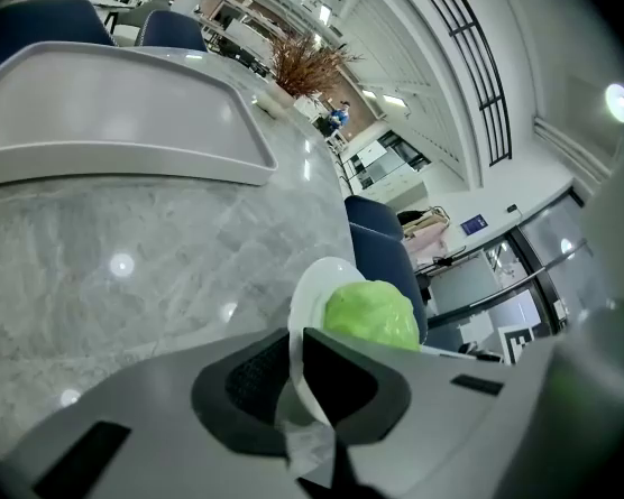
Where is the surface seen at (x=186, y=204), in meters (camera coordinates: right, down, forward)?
(-0.109, -0.040, 0.124)

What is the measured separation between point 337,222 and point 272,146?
0.21 metres

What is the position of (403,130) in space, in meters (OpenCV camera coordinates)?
(3.111, -3.917, 4.676)

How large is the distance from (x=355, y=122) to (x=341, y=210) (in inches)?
275.60

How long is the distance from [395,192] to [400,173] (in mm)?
665

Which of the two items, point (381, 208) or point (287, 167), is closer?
point (287, 167)

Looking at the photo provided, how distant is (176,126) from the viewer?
128mm

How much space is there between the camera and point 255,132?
215 mm

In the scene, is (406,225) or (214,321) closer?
(214,321)

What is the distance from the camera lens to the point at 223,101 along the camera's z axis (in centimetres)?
21.2

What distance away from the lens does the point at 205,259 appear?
0.398ft

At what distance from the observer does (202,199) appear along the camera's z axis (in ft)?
0.46

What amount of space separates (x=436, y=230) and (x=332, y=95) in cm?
555.5

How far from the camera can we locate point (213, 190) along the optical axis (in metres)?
0.15

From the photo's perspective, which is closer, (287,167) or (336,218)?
(287,167)

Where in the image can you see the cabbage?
[373,312]

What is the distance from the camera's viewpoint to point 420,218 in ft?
9.44

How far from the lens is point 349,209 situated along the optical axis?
86.1 cm
